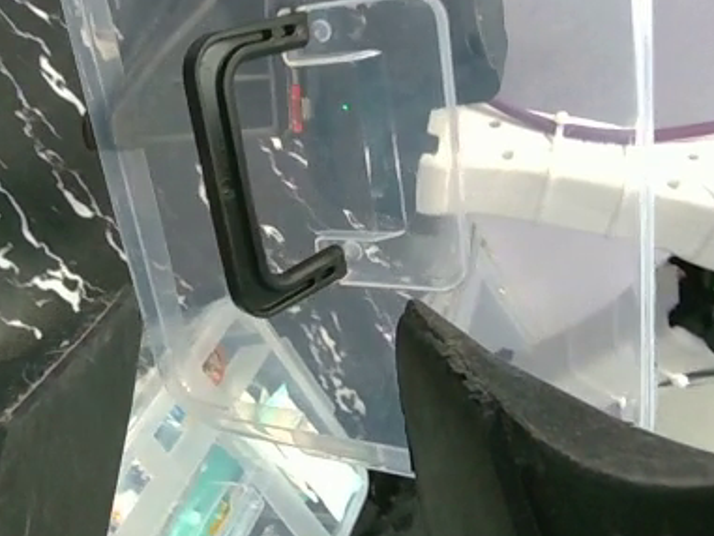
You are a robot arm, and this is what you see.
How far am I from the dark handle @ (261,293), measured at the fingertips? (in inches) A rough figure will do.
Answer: 2 in
